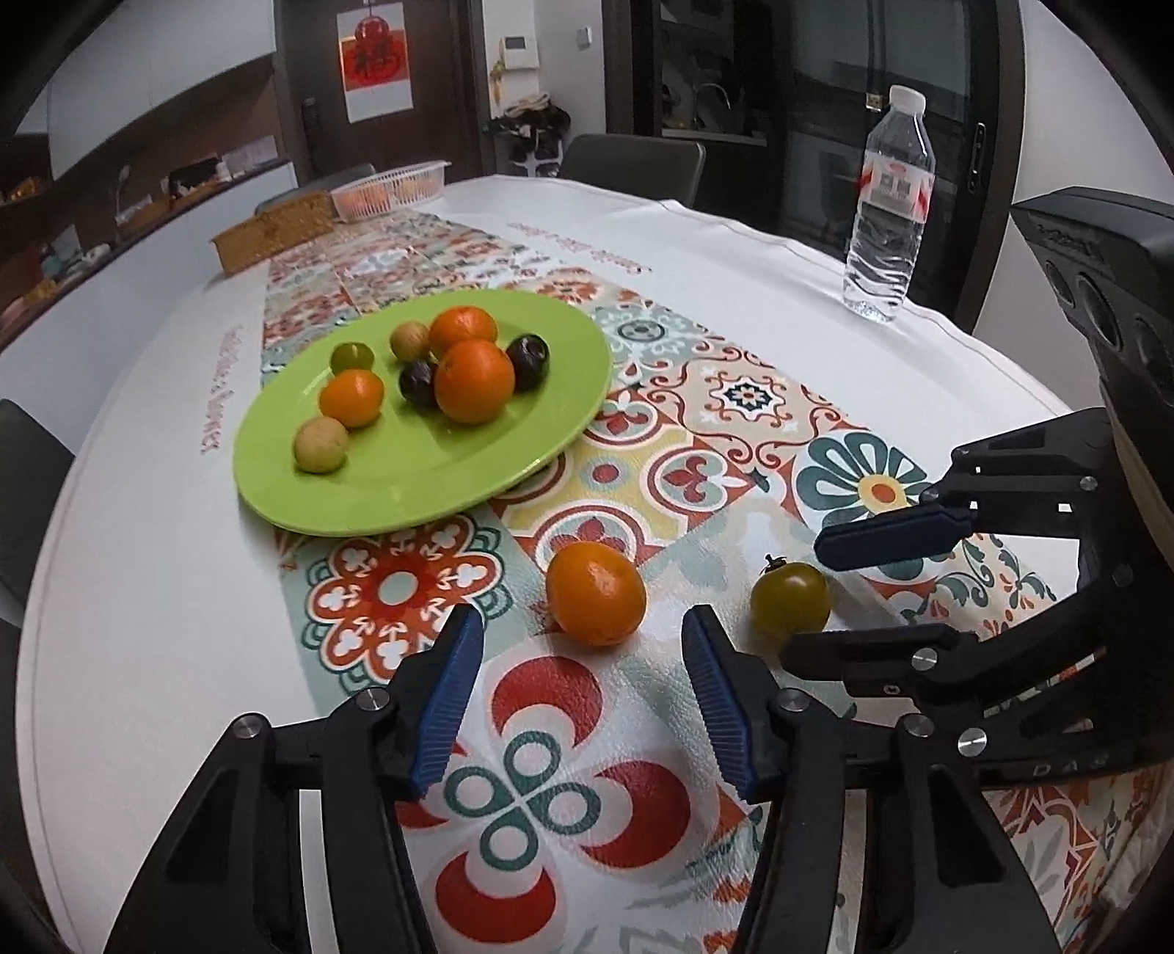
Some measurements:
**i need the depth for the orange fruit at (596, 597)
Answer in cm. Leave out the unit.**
13

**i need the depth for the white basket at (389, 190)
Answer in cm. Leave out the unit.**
66

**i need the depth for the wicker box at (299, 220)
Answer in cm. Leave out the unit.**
63

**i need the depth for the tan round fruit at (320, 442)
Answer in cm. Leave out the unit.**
18

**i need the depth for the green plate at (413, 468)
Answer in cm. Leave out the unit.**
20

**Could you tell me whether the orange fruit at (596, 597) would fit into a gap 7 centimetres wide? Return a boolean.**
true

